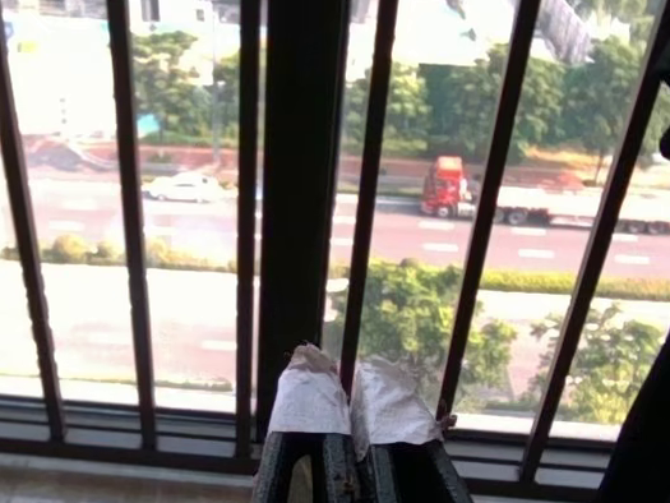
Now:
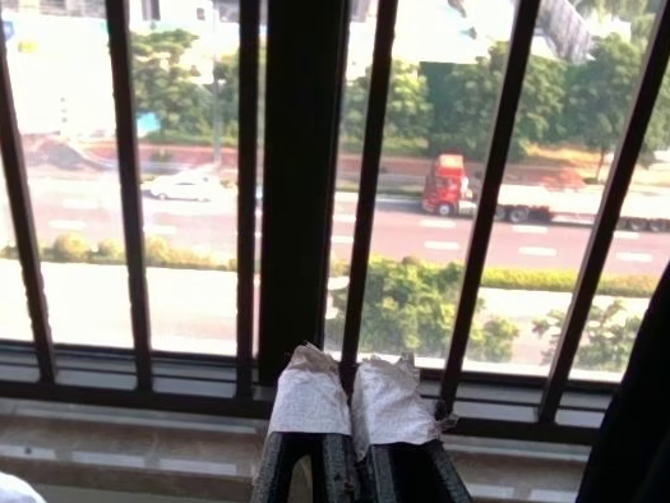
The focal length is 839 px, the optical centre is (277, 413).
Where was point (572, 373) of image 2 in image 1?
[556, 427]
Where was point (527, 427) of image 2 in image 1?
[511, 485]
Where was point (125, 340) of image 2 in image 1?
[130, 393]
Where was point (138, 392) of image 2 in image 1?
[143, 451]
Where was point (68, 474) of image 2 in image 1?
out of view
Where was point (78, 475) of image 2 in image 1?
out of view
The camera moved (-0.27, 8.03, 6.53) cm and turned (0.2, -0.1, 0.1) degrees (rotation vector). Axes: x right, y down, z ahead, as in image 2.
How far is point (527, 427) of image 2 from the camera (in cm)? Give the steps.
Same point in image 1: (511, 485)
Lens distortion: small
Without the rotation = (511, 485) rotated by (-0.2, 0.1, -0.1) degrees = (513, 488)
Parallax in y = 488 - 427 = 61 px
Pixels from centre = 488 - 413 = 75 px
Depth = (focal length * move down - pixels from centre * move ahead) / parallax = (839 * 8.03 - 75 * 6.53) / 61 = (6737.17 - 489.75) / 61 = 6247.42 / 61 = 102.4 cm
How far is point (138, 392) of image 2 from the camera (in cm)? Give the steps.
Same point in image 1: (143, 451)
Lens distortion: small
Without the rotation = (143, 451) rotated by (-0.2, 0.1, -0.1) degrees = (145, 454)
Parallax in y = 454 - 392 = 62 px
Pixels from centre = 454 - 413 = 41 px
Depth = (focal length * move down - pixels from centre * move ahead) / parallax = (839 * 8.03 - 41 * 6.53) / 62 = (6737.17 - 267.73) / 62 = 6469.44 / 62 = 104.3 cm
